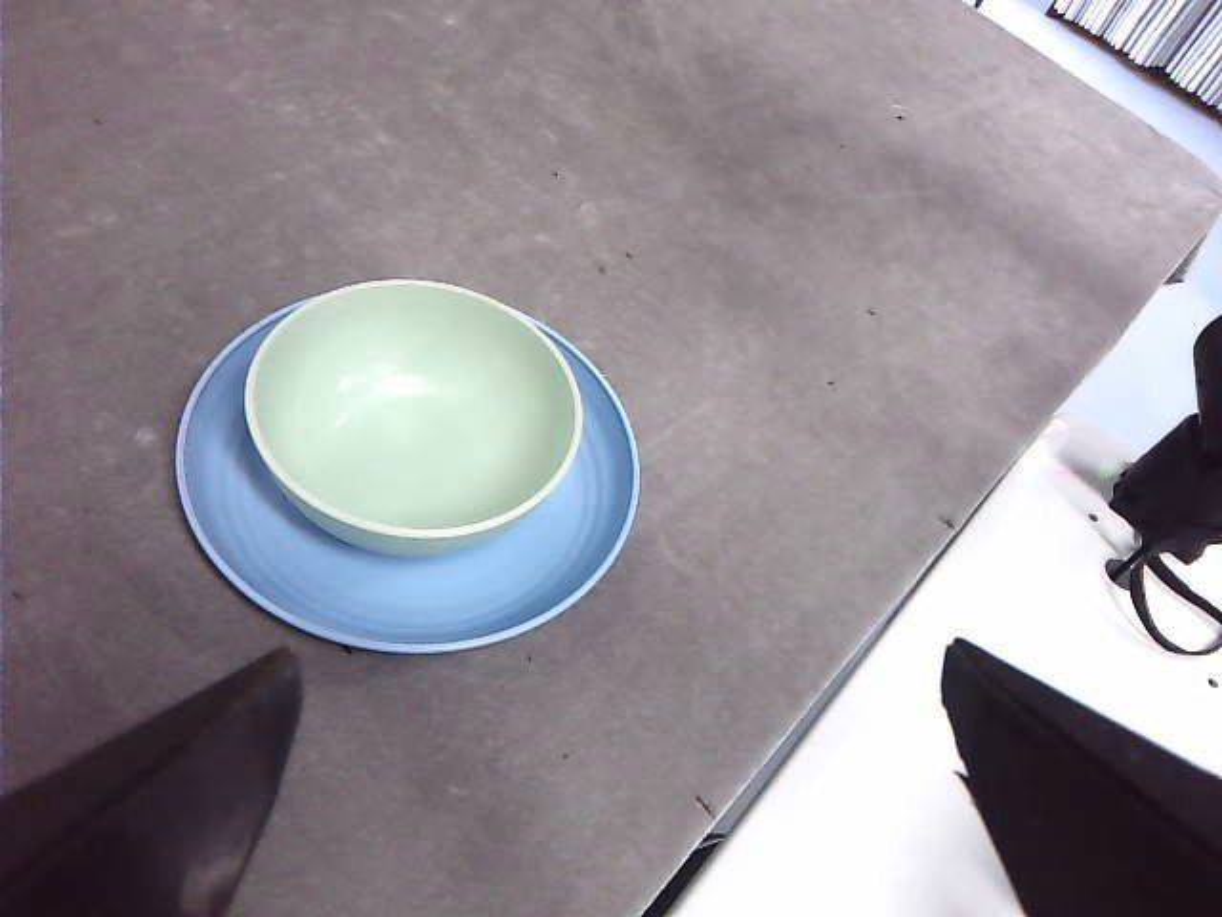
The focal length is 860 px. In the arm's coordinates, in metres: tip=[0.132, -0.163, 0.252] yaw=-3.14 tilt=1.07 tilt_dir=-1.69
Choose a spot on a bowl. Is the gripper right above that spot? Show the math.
Bowl: at (415, 413)
Going straight down, the gripper lands: below the image
Offset right in the image ≈ -0.061 m
Offset up in the image ≈ 0.237 m
Image right, in the arm's axes = (cos(yaw), sin(yaw)) = (cos(-3.14), sin(-3.14)) = (-1.000, -0.002)
Image up, in the arm's axes = (-sin(yaw), cos(yaw)) = (0.002, -1.000)
Move = offset right · image right + offset up · image up = -0.061 · (-1.000, -0.002) + 0.237 · (0.002, -1.000) = (0.061, -0.237) m
New position = tip + move = (0.132, -0.163) + (0.061, -0.237) = (0.193, -0.400) m
Distance to move = √(0.061² + (-0.237)²) = 0.245 m
Lined up (within 0.02 m)? 0.245 ≥ 0.02, so no
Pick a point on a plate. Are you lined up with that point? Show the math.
Plate: at (575, 554)
Going straight down, the gripper lands: below the image
Offset right in the image ≈ 0.024 m
Offset up in the image ≈ 0.168 m
Image right, in the arm's axes = (cos(yaw), sin(yaw)) = (cos(-3.14), sin(-3.14)) = (-1.000, -0.002)
Image up, in the arm's axes = (-sin(yaw), cos(yaw)) = (0.002, -1.000)
Move = offset right · image right + offset up · image up = 0.024 · (-1.000, -0.002) + 0.168 · (0.002, -1.000) = (-0.024, -0.168) m
New position = tip + move = (0.132, -0.163) + (-0.024, -0.168) = (0.108, -0.331) m
Distance to move = √((-0.024)² + (-0.168)²) = 0.170 m
Lined up (within 0.02 m)? 0.170 ≥ 0.02, so no
